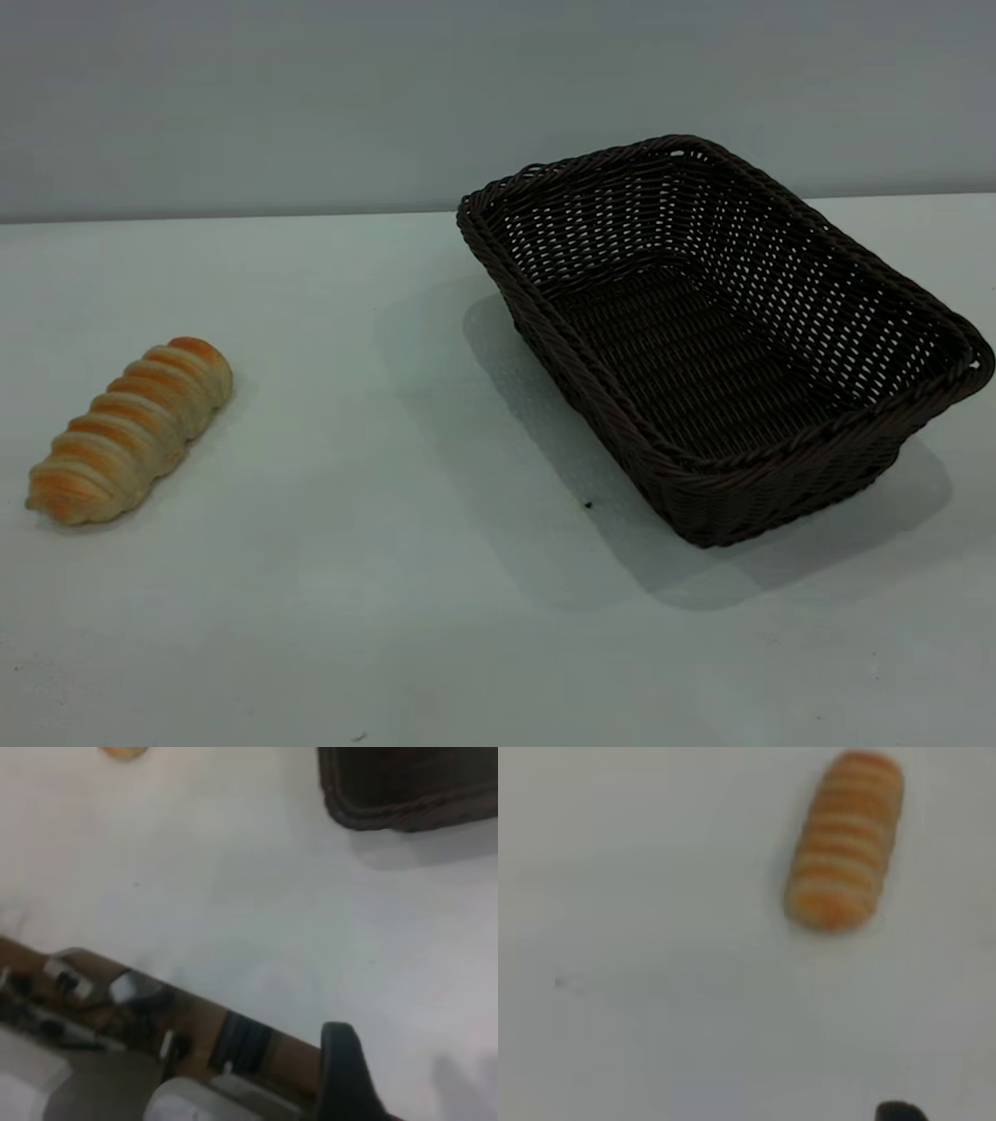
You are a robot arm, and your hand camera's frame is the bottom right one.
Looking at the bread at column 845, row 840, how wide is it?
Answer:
About 64 millimeters.
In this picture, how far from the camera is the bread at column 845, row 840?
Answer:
491 millimeters, roughly.
